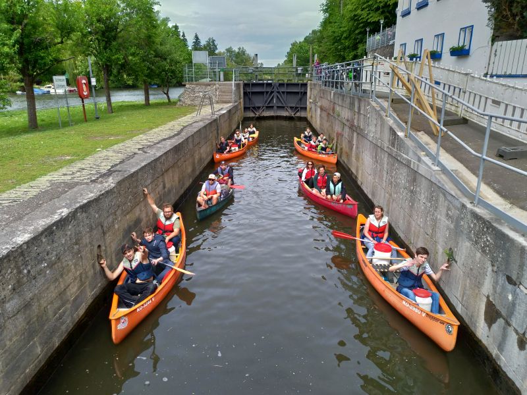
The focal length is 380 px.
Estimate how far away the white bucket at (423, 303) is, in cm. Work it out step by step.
Endpoints: (416, 303), (431, 303)
Actual size ≈ 27.0 cm
Size in the image = 431 − 416 = 15 px
Depth = focal length × actual size ÷ size in the image = 380 × 27.0 ÷ 15 = 684.0 cm
